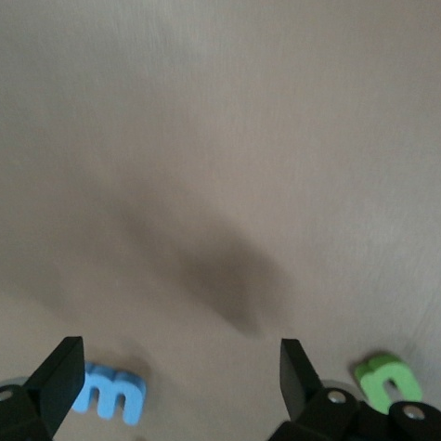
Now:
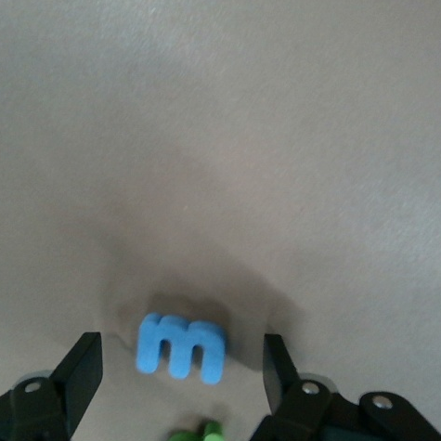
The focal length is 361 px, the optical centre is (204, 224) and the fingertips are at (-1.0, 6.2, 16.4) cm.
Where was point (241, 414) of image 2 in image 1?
out of view
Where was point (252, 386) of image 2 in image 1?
[168, 427]
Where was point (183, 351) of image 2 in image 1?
[109, 398]
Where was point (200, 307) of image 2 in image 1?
[125, 362]
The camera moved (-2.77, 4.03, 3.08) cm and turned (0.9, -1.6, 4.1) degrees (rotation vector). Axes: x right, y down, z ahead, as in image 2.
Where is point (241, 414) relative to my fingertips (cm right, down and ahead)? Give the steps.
Match in image 1: out of view, so can't triangulate
Depth ≈ 15.8 cm
Right of the camera = (x - centre x) · depth / focal length = (241 - 204) · 15.8 / 361 = 1.6 cm
Down from the camera = (y - centre y) · depth / focal length = (414 - 224) · 15.8 / 361 = 8.3 cm
From the fingertips = (right, down, depth) - fingertips = (1.6, 8.3, 15.8) - (-1.0, 6.2, 16.4) = (2.6, 2.1, -0.6) cm
Between the fingers? no
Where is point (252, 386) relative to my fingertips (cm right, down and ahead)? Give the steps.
Match in image 1: (168, 427)
Lens distortion: small
Without the rotation = (168, 427) rotated by (-0.9, 1.6, -4.1) degrees = (193, 436)
Parallax in x = 193 - 252 = -59 px
Pixels from centre = 193 - 204 = -11 px
Depth = (focal length · move right - pixels from centre · move ahead) / parallax = (361 · (-2.77) - (-11) · 3.08) / (-59) = (-999.97 - (-33.88)) / (-59) = -966.09 / (-59) = 16.4 cm
Right of the camera = (x - centre x) · depth / focal length = (252 - 204) · 16.4 / 361 = 2.2 cm
Down from the camera = (y - centre y) · depth / focal length = (386 - 224) · 16.4 / 361 = 7.4 cm
From the fingertips = (right, down, depth) - fingertips = (2.2, 7.4, 16.4) - (-1.0, 6.2, 16.4) = (3.2, 1.2, 0.0) cm
Between the fingers? maybe
